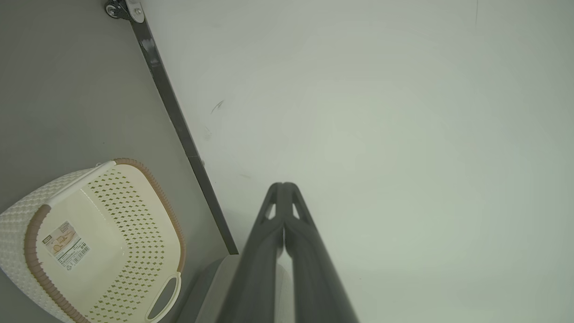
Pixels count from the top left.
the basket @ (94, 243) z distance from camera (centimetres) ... 46
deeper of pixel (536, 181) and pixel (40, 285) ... pixel (536, 181)
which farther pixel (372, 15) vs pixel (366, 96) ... pixel (366, 96)
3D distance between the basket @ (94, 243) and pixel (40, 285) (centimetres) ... 23
